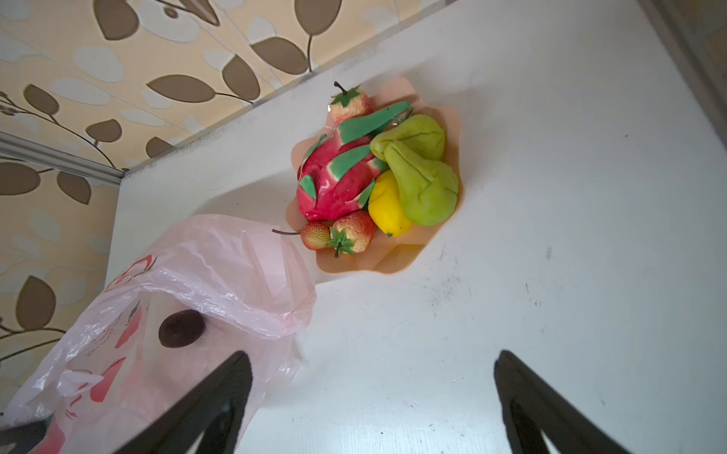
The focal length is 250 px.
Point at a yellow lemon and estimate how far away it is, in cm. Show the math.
Pixel: (387, 210)
Endpoints: (376, 180), (398, 236)
Span in the image = √((398 − 376)² + (236 − 180)²) = 60 px
Actual span ≈ 7.0 cm
Depth = focal length × actual span / span in the image = 250 × 7.0 / 60 = 29.2 cm
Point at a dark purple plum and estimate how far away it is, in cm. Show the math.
Pixel: (181, 328)
Endpoints: (175, 313), (189, 344)
Span in the image = √((189 − 175)² + (344 − 313)²) = 34 px
Actual span ≈ 5.5 cm
Depth = focal length × actual span / span in the image = 250 × 5.5 / 34 = 40.4 cm
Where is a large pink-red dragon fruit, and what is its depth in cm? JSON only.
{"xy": [334, 188], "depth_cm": 30.1}
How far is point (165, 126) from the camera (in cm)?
60.4
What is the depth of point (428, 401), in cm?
29.9
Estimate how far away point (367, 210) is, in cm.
33.9
